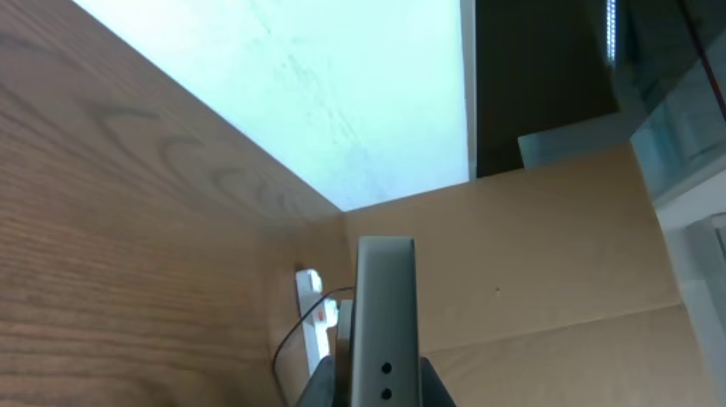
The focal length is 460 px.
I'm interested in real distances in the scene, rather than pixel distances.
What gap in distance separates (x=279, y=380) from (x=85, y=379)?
350 millimetres

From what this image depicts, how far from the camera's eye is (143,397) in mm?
402

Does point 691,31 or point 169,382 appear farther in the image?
point 691,31

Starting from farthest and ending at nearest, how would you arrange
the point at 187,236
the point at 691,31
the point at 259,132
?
the point at 691,31 → the point at 259,132 → the point at 187,236

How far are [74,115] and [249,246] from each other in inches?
12.49

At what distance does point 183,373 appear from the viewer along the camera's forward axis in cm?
45.8

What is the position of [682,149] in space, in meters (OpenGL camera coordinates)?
(2.190, 0.375, -3.018)

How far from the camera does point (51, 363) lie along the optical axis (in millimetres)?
328

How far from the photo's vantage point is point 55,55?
1.300 feet

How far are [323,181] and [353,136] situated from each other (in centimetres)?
22.1

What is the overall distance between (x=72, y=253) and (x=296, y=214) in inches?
21.61

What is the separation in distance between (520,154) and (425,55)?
0.728 m

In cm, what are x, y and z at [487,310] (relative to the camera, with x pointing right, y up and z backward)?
(30.9, -26.4, -111.4)

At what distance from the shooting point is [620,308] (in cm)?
102.5

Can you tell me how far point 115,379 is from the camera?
377 millimetres

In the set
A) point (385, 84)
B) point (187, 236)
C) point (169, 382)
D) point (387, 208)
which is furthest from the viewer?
point (387, 208)

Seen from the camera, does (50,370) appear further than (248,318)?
No

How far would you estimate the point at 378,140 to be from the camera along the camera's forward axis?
869 millimetres

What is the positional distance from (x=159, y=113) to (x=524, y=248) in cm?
88.7

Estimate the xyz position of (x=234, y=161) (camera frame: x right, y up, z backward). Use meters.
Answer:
(-0.188, 0.061, -0.691)

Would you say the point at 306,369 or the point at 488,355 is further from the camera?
the point at 488,355

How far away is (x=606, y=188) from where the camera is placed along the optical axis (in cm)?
108.8

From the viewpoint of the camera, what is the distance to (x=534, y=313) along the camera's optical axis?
3.544ft
